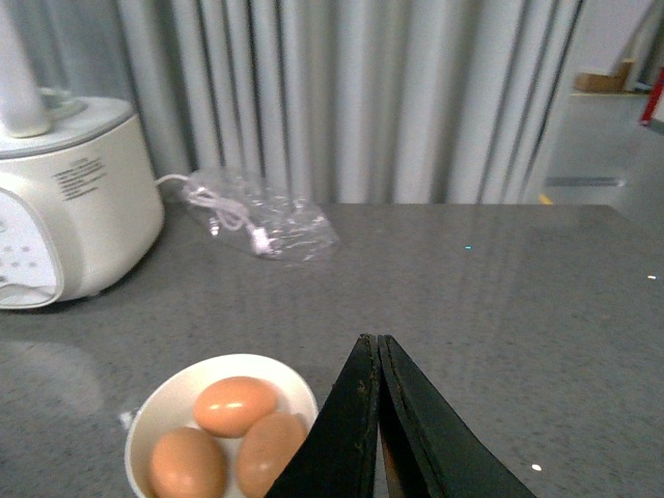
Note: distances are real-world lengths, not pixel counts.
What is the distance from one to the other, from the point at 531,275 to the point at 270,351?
31.7 centimetres

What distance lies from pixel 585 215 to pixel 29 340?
0.712m

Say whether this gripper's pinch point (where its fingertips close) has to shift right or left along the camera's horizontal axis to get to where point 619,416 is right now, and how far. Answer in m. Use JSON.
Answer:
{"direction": "right", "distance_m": 0.217}

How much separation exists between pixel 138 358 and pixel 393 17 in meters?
0.520

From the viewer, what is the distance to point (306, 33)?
0.531 meters

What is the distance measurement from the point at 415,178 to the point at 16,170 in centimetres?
50.6

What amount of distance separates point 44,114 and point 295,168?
34.0cm

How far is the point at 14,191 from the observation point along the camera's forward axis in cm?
33.0

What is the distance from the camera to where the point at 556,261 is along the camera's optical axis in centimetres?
51.0

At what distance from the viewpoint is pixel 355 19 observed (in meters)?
0.534

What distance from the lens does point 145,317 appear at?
1.369 ft

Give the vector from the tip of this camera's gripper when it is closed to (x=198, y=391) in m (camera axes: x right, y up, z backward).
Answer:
(-0.106, -0.078, -0.202)

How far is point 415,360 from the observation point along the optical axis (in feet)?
1.212

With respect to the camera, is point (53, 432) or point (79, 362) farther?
point (79, 362)

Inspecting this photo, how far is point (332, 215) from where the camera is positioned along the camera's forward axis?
613 millimetres

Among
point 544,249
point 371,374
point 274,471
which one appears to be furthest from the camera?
point 544,249

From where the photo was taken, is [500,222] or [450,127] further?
[450,127]

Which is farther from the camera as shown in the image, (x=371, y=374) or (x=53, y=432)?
(x=53, y=432)

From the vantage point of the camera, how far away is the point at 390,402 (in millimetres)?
78

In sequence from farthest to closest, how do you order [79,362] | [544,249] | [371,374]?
1. [544,249]
2. [79,362]
3. [371,374]

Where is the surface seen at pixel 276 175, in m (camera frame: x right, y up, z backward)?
(-0.086, 0.120, -0.632)

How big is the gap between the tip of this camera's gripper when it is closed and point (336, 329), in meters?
0.309

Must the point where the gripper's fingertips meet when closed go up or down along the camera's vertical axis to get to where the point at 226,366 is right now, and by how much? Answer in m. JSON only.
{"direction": "down", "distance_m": 0.062}

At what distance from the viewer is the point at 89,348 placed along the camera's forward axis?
38.1 centimetres

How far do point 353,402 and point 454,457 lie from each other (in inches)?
0.77

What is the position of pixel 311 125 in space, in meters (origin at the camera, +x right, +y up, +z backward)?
(-0.031, 0.190, -0.606)

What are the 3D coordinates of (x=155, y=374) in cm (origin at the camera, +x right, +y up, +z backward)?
(-15.4, -10.4, -35.6)
